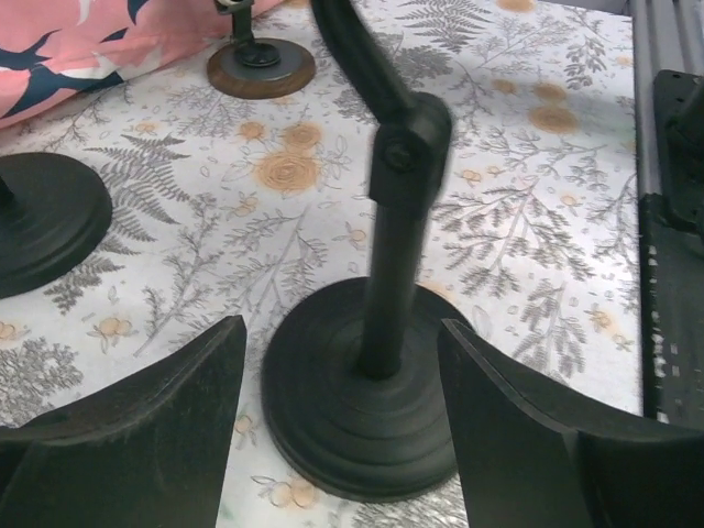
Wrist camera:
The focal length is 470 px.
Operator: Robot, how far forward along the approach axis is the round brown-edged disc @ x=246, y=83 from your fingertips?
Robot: 28.2 centimetres
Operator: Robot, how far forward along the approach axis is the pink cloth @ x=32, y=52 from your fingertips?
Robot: 27.1 centimetres
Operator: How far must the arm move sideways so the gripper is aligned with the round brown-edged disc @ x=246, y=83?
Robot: 8.3 centimetres to the left
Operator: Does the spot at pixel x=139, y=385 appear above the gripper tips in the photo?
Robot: no
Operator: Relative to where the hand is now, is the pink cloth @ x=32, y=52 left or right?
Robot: left
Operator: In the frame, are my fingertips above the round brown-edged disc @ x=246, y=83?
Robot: no
